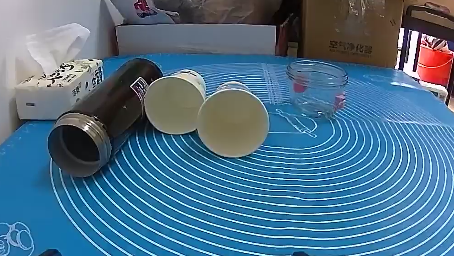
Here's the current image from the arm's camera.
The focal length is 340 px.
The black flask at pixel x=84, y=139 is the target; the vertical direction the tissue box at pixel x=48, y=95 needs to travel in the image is down.
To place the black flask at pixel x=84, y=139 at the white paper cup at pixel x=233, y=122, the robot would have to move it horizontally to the right in the image.
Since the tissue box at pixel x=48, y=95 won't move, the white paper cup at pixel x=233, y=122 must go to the left in the image to meet it.
